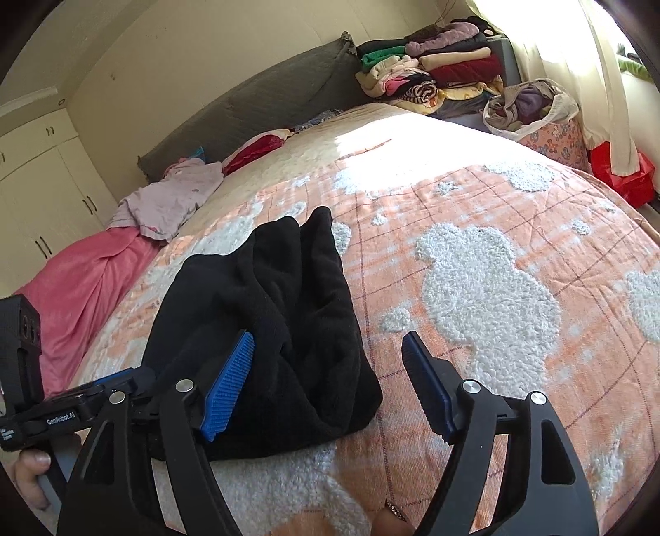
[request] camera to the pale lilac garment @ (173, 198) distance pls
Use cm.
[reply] 95.3
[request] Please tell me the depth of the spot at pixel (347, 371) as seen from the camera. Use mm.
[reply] 123
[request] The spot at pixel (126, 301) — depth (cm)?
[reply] 50.7
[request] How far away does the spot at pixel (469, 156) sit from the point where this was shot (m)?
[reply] 0.310
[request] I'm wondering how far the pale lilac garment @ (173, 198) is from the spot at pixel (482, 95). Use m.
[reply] 1.742
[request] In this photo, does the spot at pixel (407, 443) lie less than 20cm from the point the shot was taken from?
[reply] Yes.
